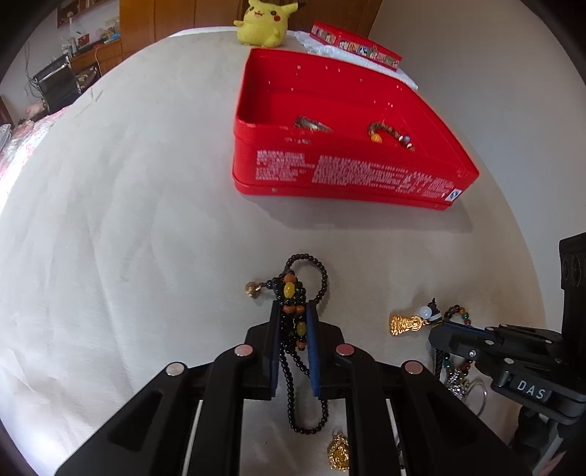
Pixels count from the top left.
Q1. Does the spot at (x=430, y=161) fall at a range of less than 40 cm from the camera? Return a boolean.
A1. True

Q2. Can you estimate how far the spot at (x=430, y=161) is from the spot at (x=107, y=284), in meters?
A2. 0.274

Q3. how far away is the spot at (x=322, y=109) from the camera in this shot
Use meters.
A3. 0.270

